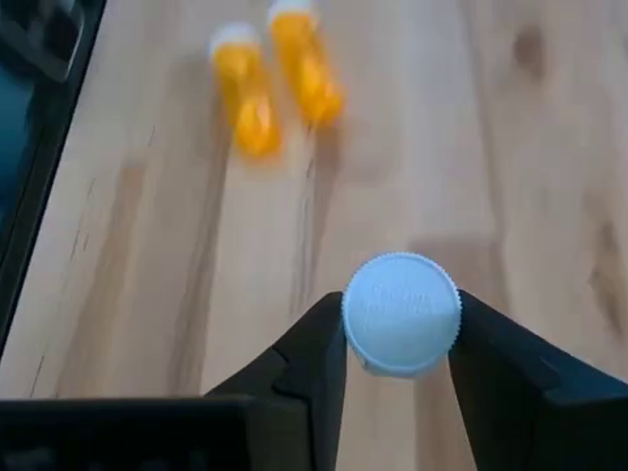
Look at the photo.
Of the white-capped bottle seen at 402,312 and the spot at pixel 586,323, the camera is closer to the white-capped bottle seen at 402,312.
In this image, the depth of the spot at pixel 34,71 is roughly 23 cm.
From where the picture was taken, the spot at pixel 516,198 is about 18 cm away.
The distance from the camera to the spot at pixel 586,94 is 19 cm.
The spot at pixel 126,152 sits 23 cm from the camera.
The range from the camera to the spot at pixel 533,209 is 18 cm.
